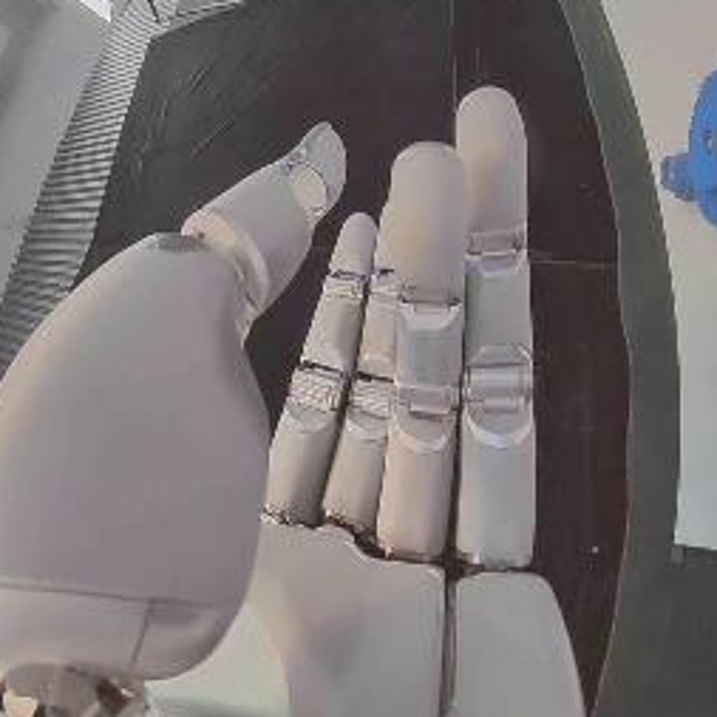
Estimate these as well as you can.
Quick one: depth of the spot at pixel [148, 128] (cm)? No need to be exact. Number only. 92
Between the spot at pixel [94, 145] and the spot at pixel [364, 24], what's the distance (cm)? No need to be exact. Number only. 90
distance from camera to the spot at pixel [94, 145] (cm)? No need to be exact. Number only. 96
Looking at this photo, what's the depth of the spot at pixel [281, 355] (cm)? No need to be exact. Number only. 71
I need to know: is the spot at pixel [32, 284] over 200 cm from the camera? No.
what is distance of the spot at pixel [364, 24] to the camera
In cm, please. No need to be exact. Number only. 87
